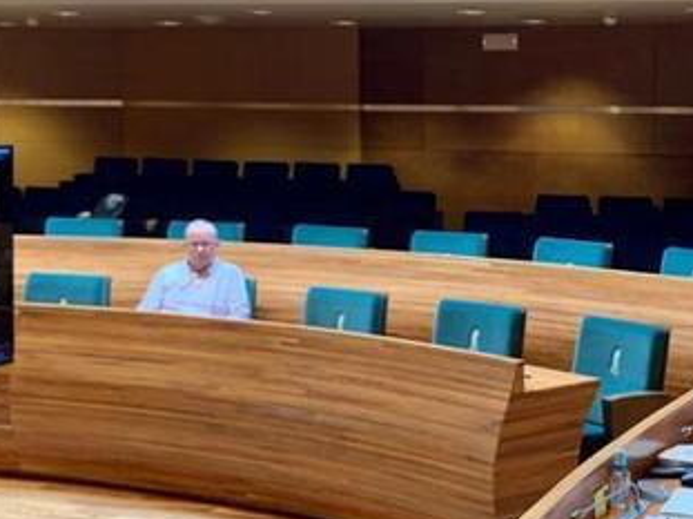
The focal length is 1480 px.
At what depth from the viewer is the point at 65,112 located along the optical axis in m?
16.9

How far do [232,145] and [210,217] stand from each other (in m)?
3.11

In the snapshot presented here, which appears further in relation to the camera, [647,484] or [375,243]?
[375,243]

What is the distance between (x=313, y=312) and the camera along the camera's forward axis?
7.50 m

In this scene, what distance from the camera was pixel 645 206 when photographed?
477 inches

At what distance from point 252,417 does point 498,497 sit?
56.9 inches

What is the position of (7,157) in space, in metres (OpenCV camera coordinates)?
(-0.98, -0.30, 4.52)

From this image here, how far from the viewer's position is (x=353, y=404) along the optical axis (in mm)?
6199

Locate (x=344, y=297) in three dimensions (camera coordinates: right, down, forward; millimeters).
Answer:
(-6, 189, 7401)

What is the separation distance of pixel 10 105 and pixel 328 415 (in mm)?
11479

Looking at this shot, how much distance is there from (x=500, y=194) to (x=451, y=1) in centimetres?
350

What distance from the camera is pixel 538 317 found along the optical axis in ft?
24.0

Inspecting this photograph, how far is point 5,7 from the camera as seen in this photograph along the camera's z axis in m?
13.6

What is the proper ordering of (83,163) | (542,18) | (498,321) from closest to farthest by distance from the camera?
(498,321) → (542,18) → (83,163)

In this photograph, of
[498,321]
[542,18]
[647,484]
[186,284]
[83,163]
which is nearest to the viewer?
[647,484]

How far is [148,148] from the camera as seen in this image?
660 inches

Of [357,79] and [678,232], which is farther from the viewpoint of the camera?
[357,79]

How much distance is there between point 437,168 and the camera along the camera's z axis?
15358 millimetres

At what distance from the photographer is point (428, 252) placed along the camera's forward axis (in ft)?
27.8

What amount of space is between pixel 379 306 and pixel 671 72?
7792mm

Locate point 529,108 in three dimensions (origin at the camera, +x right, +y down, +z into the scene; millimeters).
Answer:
(1838, -1527, 14816)

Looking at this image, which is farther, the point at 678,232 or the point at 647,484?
the point at 678,232

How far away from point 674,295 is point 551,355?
0.74 metres
